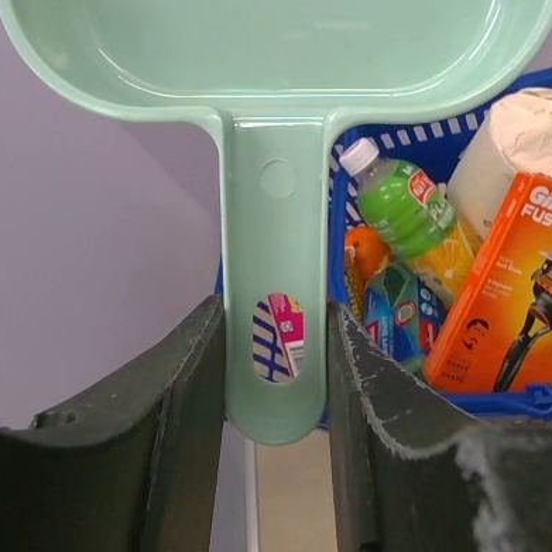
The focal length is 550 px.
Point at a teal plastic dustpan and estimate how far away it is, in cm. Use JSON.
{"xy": [276, 12], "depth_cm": 15.1}
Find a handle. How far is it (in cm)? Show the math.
Pixel: (273, 157)
Edges: (273, 120), (273, 444)
Size in the image = 444 - 120 = 324 px
True size: about 8.3 cm
Depth = focal length * true size / size in the image = 550 * 8.3 / 324 = 14.1 cm
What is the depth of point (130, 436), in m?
0.062
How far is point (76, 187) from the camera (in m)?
0.544
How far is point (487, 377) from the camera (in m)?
0.422
